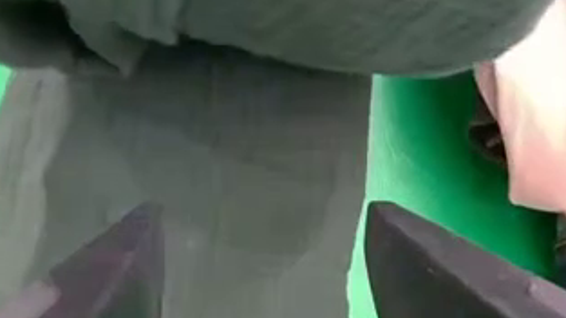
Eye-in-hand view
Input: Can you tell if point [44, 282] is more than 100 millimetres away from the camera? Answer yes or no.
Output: No
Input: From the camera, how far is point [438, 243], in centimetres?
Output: About 8.9 centimetres.
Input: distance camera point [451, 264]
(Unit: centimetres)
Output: Somewhere near 8.2 centimetres.
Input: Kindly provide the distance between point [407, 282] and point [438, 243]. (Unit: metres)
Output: roughly 0.008 metres
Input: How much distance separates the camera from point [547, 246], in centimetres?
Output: Somewhere near 30.4 centimetres.
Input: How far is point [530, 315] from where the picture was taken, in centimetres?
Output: Looks like 6.9 centimetres.
